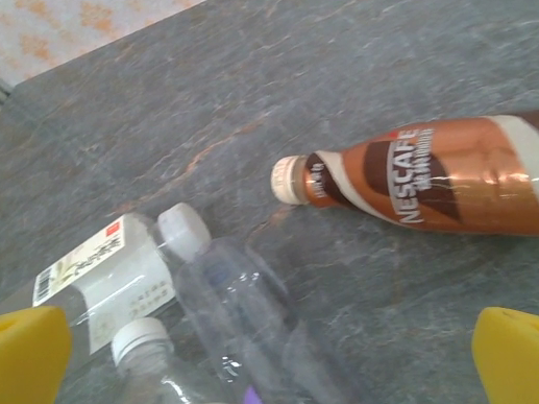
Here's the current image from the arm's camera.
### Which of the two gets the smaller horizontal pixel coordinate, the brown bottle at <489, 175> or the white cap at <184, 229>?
The white cap

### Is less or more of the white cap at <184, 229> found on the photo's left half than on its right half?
More

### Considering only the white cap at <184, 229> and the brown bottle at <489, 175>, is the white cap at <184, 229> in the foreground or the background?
The background

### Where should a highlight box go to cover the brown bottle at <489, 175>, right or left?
Right

